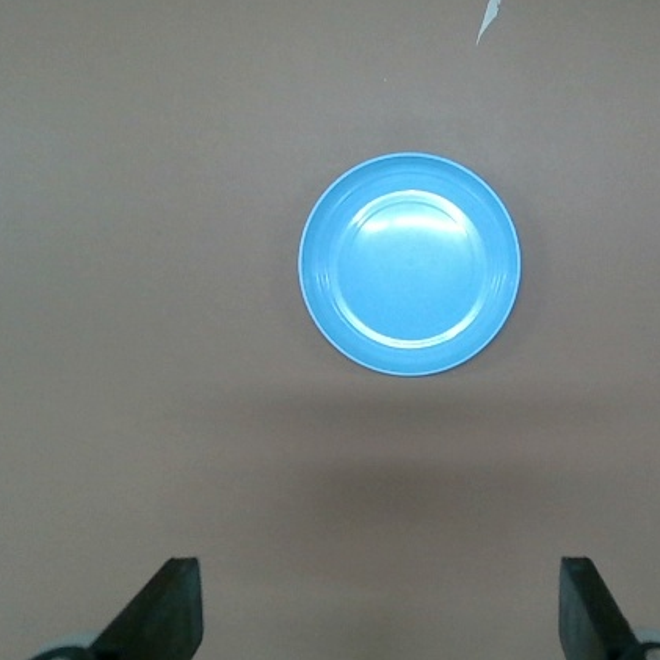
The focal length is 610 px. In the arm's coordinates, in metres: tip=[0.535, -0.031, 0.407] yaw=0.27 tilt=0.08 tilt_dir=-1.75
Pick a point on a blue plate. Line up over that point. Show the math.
Blue plate: pixel (409, 248)
Where the gripper would land: (424, 338)
Gap right in the picture ≈ -0.012 m
Gap up in the picture ≈ 0.083 m
Picture right, in the arm's axes = (cos(yaw), sin(yaw)) = (cos(0.27), sin(0.27)) = (0.964, 0.267)
Picture up, in the arm's axes = (-sin(yaw), cos(yaw)) = (-0.267, 0.964)
Move = gap right × picture right + gap up × picture up = -0.012 × (0.964, 0.267) + 0.083 × (-0.267, 0.964) = (-0.034, 0.077) m
Target = tip + move = (0.535, -0.031) + (-0.034, 0.077) = (0.501, 0.046) m
Distance to move = √((-0.034)² + 0.077²) = 0.084 m
Lined up before moving (within 0.02 m)? 0.084 ≥ 0.02, so no
